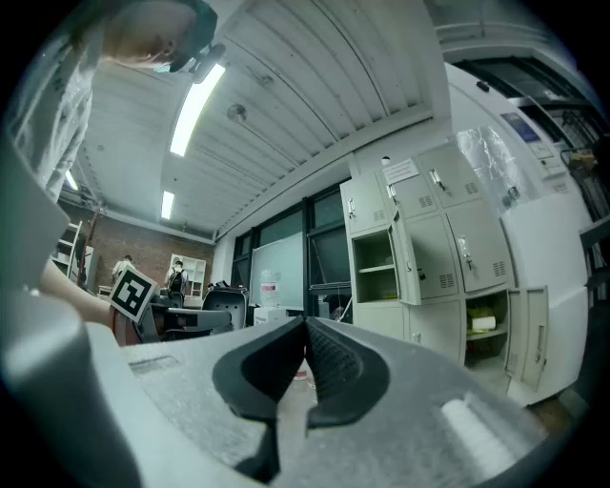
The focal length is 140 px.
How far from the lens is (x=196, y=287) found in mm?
3533

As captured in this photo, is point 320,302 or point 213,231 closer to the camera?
point 320,302

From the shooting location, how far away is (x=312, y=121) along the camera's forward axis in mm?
1442

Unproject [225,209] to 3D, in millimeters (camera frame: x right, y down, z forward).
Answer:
(-1940, -851, 3145)

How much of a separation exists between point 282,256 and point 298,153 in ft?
5.633

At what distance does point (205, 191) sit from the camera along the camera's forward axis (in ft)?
8.014

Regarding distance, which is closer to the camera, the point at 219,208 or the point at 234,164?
the point at 234,164

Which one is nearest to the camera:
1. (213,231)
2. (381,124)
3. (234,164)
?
(381,124)

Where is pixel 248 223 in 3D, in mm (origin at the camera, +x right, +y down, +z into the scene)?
(-1396, -509, 3316)

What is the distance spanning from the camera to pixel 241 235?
154.22 inches

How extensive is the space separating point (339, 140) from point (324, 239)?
143.0 centimetres

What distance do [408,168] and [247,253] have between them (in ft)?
11.539

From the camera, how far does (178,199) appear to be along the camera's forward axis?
2.535 m

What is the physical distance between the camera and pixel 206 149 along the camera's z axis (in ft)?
5.281

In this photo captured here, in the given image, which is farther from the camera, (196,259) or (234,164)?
(196,259)

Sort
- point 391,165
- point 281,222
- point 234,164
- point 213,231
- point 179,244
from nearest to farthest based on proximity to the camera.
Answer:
point 391,165
point 234,164
point 281,222
point 179,244
point 213,231

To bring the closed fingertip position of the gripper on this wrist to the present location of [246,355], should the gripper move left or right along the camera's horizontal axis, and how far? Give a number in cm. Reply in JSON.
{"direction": "left", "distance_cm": 1.7}

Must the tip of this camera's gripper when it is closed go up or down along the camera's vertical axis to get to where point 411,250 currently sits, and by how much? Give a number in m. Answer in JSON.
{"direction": "up", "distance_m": 0.030}

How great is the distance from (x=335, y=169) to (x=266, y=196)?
4.705ft

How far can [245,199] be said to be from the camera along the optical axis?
289.4cm

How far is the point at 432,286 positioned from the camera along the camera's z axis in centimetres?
56.4

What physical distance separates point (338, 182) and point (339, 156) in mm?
421

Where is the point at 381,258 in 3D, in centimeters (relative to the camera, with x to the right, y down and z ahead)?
(62.9, 11.9, 110.9)

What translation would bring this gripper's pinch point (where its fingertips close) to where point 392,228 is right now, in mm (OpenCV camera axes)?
(499, -146, 639)

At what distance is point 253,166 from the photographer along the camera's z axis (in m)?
2.067

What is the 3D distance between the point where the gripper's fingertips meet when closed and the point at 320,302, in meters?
2.076

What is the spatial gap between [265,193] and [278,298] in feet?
6.546
